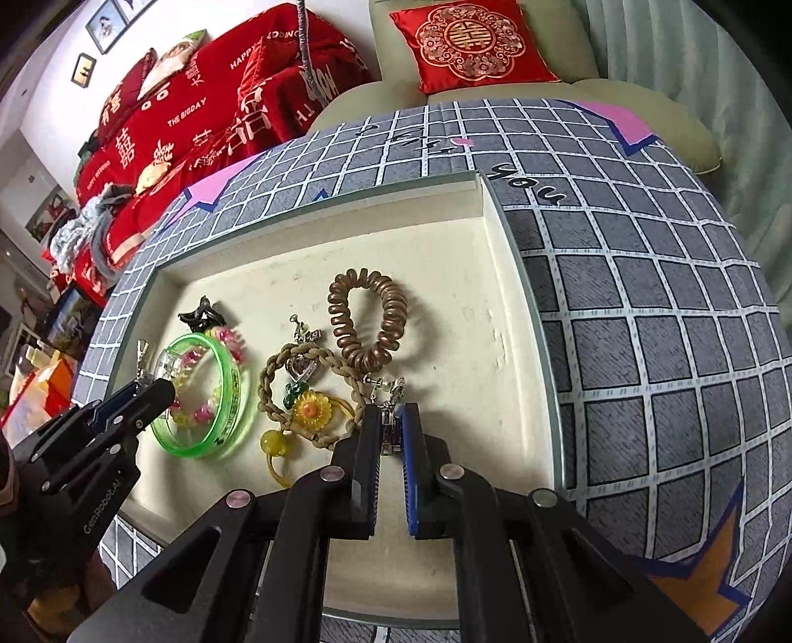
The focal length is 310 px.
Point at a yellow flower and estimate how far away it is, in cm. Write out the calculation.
Pixel: (312, 409)
Edges: (304, 426), (321, 393)
Size in pixels = sqrt((321 - 304)^2 + (426 - 393)^2) = 37 px
Actual size: about 1.7 cm
Depth = focal length * actual size / size in pixels = 310 * 1.7 / 37 = 14.2 cm
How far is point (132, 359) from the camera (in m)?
0.19
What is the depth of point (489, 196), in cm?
14.4
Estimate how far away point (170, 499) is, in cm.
14.0
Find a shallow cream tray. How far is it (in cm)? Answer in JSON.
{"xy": [471, 358], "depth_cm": 13.8}
